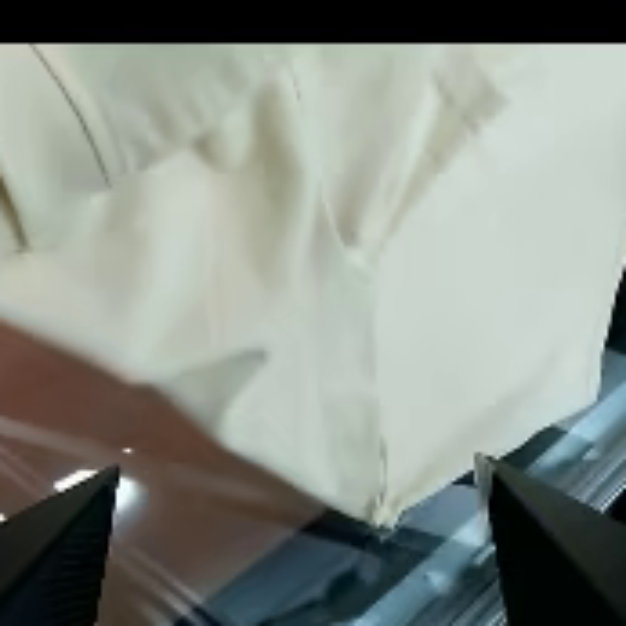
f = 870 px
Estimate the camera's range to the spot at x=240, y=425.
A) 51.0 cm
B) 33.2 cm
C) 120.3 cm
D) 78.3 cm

B

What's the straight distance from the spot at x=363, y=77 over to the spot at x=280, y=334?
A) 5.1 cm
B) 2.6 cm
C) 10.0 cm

C

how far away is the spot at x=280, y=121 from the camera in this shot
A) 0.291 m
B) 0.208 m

A

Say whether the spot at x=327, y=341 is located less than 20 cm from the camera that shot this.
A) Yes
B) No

B

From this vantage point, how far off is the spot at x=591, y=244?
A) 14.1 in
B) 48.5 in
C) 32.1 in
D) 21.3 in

D

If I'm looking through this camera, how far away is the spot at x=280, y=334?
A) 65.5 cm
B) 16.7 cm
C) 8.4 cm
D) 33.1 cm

D

